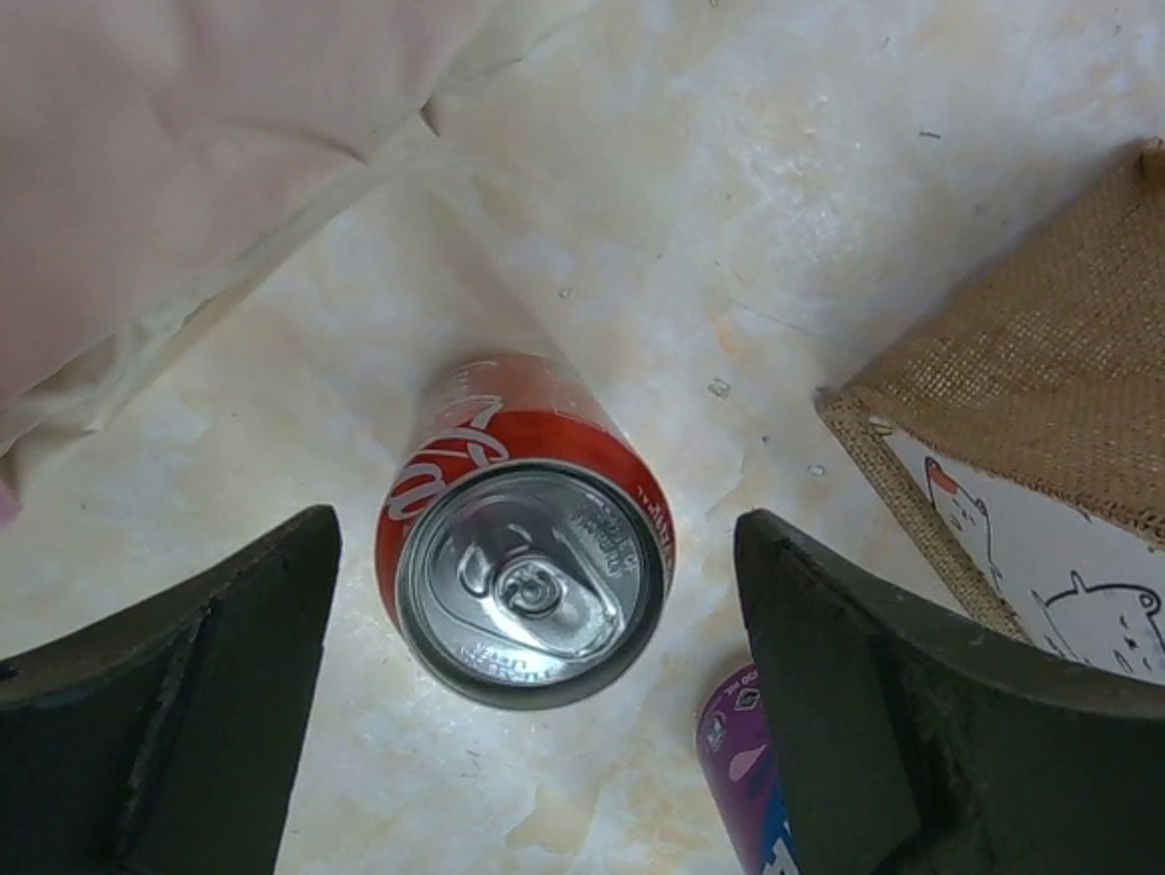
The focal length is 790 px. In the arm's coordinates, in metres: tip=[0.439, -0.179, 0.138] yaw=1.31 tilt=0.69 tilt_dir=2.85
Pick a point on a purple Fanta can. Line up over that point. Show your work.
Purple Fanta can: at (734, 751)
Spot straight below the gripper: (538, 530)
Gap right in the picture ≈ 0.065 m
Gap up in the picture ≈ -0.106 m
Picture right, in the arm's axes = (cos(yaw), sin(yaw)) = (cos(1.31), sin(1.31)) = (0.258, 0.966)
Picture up, in the arm's axes = (-sin(yaw), cos(yaw)) = (-0.966, 0.258)
Move = gap right × picture right + gap up × picture up = 0.065 × (0.258, 0.966) + (-0.106) × (-0.966, 0.258) = (0.119, 0.035) m
Target = tip + move = (0.439, -0.179) + (0.119, 0.035) = (0.558, -0.144) m
Length of the move = √(0.119² + 0.035²) = 0.124 m
Already lined up (within 0.02 m)? 0.124 ≥ 0.02, so no
